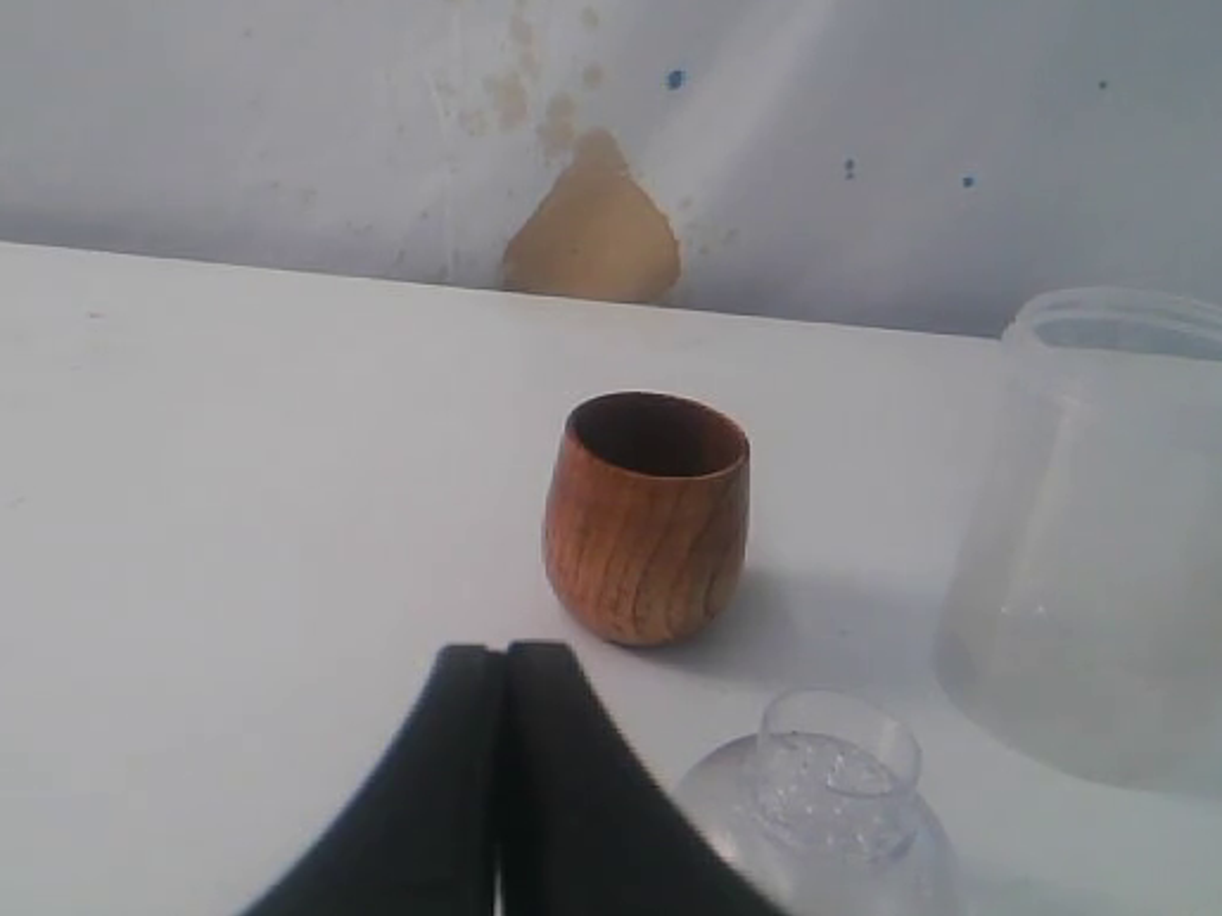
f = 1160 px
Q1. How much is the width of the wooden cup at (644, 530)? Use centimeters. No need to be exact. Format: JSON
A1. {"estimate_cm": 7}

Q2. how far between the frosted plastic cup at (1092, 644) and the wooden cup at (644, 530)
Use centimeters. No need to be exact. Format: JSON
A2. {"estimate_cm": 14}

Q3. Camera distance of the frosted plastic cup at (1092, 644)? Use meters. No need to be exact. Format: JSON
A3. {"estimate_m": 0.37}

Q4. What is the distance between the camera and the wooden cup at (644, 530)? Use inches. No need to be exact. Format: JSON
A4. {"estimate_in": 15}

